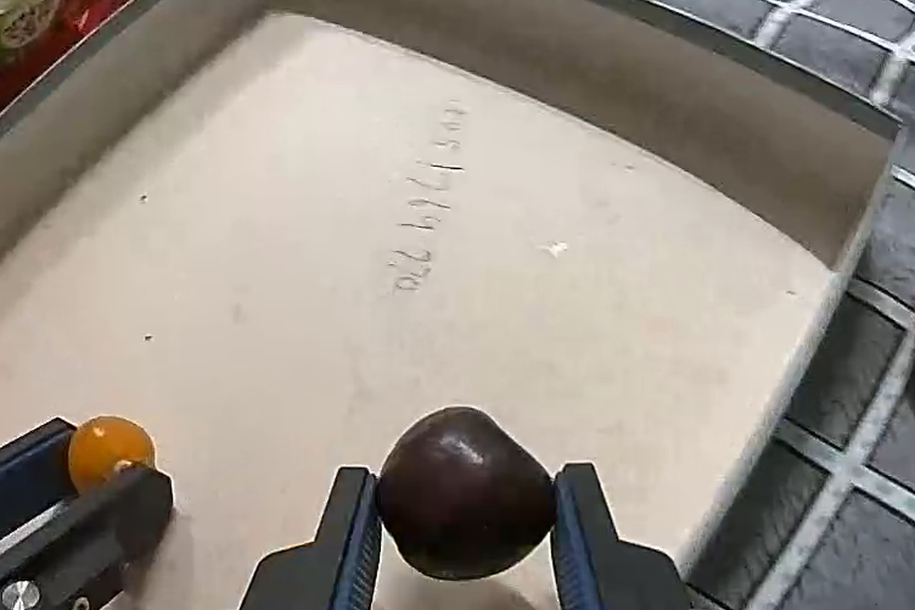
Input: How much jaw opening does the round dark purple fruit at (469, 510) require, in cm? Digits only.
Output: 2.8
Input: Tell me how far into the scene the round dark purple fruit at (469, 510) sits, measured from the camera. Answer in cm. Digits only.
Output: 11.2
